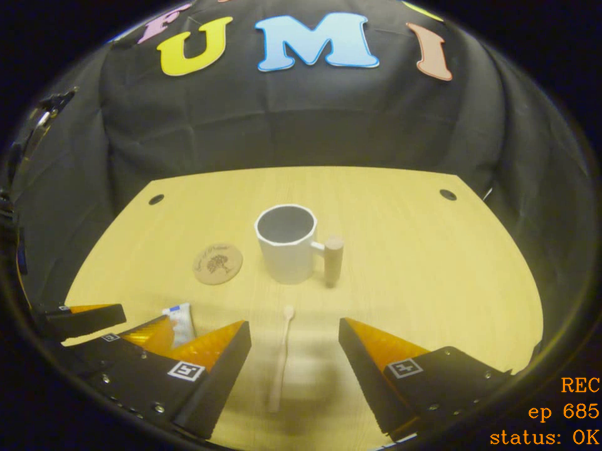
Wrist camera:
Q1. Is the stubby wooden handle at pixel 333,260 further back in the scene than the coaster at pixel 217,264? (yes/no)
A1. No

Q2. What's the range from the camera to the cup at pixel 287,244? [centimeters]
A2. That's 21.7 centimeters.

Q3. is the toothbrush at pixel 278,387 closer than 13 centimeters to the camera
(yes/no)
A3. No

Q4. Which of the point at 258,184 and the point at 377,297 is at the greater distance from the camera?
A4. The point at 258,184.

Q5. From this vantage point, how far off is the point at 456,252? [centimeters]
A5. 32.0 centimeters, roughly.

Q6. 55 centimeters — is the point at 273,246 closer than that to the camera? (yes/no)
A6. Yes

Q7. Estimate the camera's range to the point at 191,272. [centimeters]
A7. It's 29.7 centimeters away.

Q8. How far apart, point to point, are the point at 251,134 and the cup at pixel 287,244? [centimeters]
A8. Straight line: 56.4 centimeters.

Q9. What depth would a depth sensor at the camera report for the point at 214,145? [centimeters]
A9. Estimated at 65.4 centimeters.

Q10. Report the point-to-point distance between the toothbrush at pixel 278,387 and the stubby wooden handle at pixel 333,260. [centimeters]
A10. Estimated: 18.6 centimeters.

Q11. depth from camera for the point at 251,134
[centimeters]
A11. 61.5 centimeters or so.

